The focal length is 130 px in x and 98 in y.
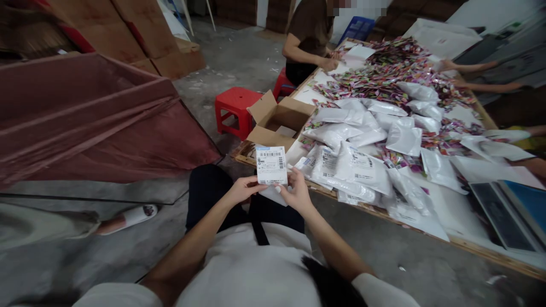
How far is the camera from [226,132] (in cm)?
121.2

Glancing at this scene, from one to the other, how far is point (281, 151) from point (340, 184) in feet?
0.780

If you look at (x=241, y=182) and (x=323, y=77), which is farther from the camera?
(x=323, y=77)

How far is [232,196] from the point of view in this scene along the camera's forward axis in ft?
1.042

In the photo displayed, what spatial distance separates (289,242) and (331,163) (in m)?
0.304

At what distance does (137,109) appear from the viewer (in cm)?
42.9

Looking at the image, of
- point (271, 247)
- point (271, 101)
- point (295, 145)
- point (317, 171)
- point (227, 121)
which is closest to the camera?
point (271, 247)

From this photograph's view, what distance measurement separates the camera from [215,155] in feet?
3.306

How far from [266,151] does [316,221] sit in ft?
0.784

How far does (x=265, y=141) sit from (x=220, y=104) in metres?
0.721

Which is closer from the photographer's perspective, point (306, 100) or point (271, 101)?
point (271, 101)

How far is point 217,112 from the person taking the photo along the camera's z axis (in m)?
1.001

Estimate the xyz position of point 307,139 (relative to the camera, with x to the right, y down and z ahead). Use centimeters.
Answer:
(16.3, -7.9, 57.1)

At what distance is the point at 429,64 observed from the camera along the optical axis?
0.878 m

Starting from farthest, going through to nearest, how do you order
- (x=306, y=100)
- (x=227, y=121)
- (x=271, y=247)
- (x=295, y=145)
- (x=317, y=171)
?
(x=227, y=121) > (x=306, y=100) > (x=295, y=145) > (x=317, y=171) > (x=271, y=247)

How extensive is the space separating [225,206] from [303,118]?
44.5 centimetres

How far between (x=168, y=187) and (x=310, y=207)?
43.80 inches

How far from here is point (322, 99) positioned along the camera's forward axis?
781 millimetres

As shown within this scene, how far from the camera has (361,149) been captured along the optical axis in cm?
59.0

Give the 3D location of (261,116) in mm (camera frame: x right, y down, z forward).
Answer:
(-25, -157, 425)

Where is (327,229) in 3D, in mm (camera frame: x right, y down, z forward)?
(126, 214, 289)

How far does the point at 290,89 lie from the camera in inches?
47.81

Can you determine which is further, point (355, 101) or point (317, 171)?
point (355, 101)
